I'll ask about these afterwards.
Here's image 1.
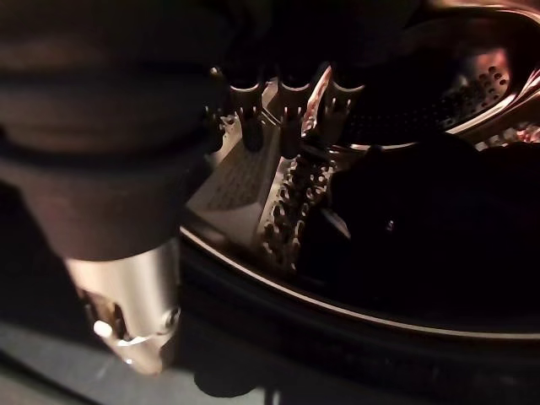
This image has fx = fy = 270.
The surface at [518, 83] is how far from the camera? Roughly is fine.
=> From where the picture was taken, the surface at [518, 83] is about 377mm away.
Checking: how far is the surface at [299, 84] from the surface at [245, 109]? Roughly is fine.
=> Measured point to point, the surface at [299, 84] and the surface at [245, 109] are 30mm apart.
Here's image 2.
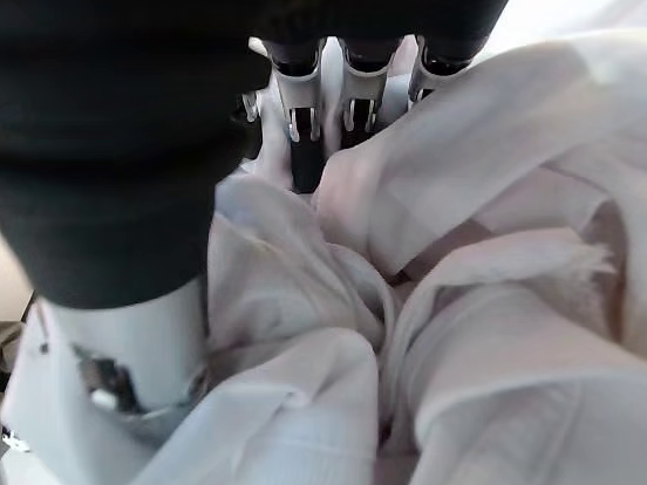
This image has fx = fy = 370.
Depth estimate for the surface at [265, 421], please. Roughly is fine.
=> From the lens, the surface at [265, 421] is about 73mm away.
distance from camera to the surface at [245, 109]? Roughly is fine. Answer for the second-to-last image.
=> The surface at [245, 109] has a depth from the camera of 136mm.
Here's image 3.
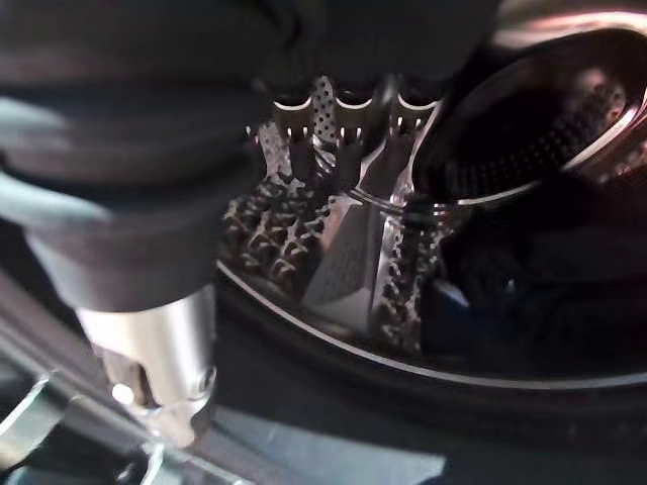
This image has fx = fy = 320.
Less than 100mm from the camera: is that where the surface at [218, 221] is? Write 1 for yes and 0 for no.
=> 1
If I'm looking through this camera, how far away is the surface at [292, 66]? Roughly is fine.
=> In this image, the depth of the surface at [292, 66] is roughly 68mm.
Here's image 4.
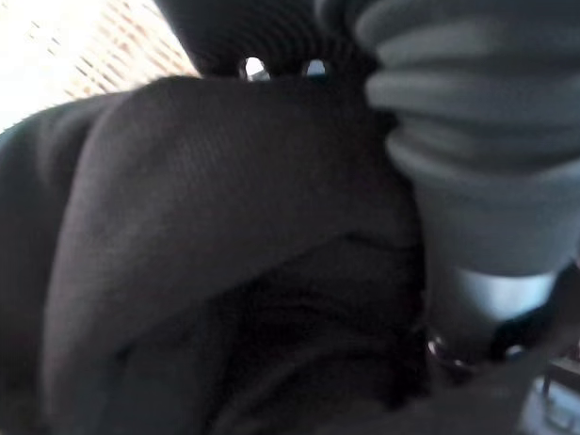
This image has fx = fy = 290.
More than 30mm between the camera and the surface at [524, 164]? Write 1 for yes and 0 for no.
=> 1
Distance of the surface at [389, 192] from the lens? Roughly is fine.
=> From the viewpoint of this photo, the surface at [389, 192] is 67mm away.
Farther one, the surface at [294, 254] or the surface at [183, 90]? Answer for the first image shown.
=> From the camera's viewpoint, the farther of the surface at [294, 254] and the surface at [183, 90] is the surface at [294, 254].
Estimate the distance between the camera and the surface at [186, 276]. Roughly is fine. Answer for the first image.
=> Relative to the camera, the surface at [186, 276] sits at a depth of 141mm.
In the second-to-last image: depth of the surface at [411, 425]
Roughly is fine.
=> The scene depth at the surface at [411, 425] is 164mm.
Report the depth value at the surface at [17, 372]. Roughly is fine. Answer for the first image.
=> The surface at [17, 372] sits 138mm from the camera.
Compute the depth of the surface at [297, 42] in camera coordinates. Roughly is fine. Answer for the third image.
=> The range from the camera to the surface at [297, 42] is 62mm.
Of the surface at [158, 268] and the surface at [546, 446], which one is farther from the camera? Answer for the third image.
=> Of the surface at [546, 446] and the surface at [158, 268], the one with the larger depth is the surface at [546, 446].
